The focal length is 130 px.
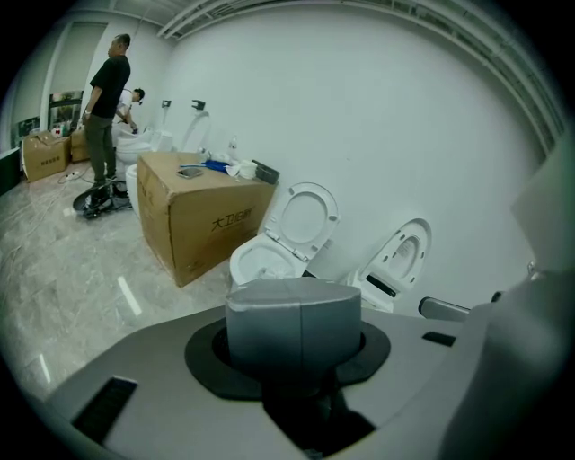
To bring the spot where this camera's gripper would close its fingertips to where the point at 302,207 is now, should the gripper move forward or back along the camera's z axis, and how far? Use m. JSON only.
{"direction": "forward", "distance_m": 0.648}

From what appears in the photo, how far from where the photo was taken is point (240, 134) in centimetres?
103.5

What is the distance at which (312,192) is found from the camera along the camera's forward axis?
709 millimetres

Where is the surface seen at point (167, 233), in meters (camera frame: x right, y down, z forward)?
(-0.496, 0.006, 0.463)

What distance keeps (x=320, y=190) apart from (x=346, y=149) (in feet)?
1.40

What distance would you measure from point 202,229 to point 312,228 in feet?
1.93

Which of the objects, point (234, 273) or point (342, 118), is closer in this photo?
point (234, 273)

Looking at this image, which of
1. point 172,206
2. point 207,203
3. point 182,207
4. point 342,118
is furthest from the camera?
point 342,118

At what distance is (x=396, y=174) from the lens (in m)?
0.72

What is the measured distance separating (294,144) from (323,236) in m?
0.72

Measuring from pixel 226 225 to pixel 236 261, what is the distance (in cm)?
29.2

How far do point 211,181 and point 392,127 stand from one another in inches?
45.56

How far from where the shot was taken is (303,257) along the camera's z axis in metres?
0.81

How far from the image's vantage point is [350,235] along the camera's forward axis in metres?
0.97

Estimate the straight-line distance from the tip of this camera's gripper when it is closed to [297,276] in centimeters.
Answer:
65.3

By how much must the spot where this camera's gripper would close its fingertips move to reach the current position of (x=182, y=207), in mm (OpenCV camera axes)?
(-413, -147, 345)

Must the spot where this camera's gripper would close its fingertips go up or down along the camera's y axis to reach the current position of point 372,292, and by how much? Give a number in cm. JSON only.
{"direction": "down", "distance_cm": 35.4}

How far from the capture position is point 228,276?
3.103 ft

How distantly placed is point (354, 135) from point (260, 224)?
104.7 cm

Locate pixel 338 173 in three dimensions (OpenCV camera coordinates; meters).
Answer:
(0.364, -0.406, 0.875)

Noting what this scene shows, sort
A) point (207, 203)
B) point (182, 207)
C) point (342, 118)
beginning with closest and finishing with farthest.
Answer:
point (182, 207) < point (207, 203) < point (342, 118)

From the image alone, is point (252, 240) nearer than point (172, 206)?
No

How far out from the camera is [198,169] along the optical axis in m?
0.64

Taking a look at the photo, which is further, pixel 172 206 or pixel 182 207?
pixel 182 207

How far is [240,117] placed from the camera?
3.242 ft

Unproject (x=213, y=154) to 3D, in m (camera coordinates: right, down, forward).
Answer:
(-0.508, -0.537, 0.809)

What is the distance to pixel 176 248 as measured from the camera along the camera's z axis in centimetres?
53.2
